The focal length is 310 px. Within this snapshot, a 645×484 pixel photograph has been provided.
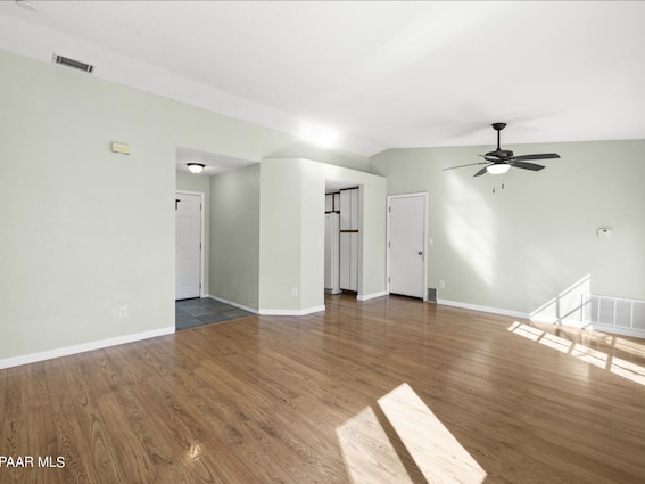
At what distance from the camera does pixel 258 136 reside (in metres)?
4.96

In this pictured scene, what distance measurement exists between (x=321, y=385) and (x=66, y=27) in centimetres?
402

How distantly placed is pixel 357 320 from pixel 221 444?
3.18m

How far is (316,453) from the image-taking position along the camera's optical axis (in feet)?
6.37

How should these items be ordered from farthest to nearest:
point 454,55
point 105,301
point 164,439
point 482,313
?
point 482,313 → point 105,301 → point 454,55 → point 164,439

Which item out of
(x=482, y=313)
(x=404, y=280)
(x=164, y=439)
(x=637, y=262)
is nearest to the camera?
(x=164, y=439)

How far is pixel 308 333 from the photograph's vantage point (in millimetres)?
4274

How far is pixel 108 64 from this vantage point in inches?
130

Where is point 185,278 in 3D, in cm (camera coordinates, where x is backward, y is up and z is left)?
(-610, -72, 271)

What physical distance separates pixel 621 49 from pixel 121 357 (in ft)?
17.6

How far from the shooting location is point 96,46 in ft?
10.1

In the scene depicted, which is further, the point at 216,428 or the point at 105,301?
the point at 105,301

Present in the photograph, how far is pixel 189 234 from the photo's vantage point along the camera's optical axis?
6.13 metres

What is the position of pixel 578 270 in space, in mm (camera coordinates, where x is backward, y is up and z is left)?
(-4827, -434, -3894)

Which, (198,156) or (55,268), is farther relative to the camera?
(198,156)

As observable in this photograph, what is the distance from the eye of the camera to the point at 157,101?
3.90 m

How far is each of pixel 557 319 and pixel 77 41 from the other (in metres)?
7.16

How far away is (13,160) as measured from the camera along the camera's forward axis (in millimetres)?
2978

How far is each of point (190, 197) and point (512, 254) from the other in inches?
235

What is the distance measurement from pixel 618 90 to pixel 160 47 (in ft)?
14.9

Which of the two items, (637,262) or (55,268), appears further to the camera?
(637,262)

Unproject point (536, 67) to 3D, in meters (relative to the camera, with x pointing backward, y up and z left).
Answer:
(-2.91, 1.60, -1.96)

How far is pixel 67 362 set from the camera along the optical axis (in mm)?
3134
